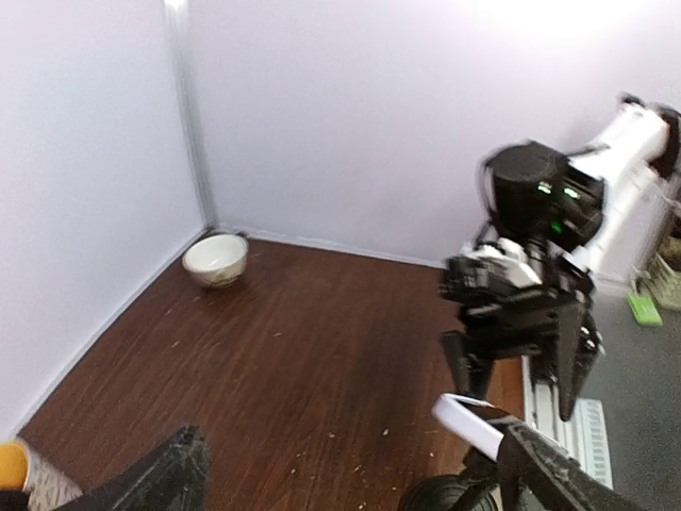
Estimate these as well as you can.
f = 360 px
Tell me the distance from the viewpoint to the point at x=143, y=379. ~47.3cm
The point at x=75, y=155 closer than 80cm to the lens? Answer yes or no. yes
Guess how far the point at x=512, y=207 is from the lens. ~27.0cm
